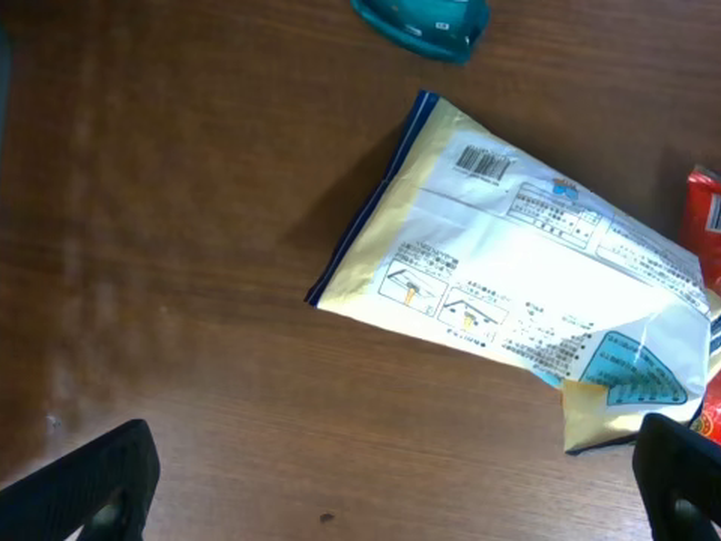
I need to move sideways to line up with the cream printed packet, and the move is 6 cm to the right.
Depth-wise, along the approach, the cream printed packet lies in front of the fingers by 14 cm.
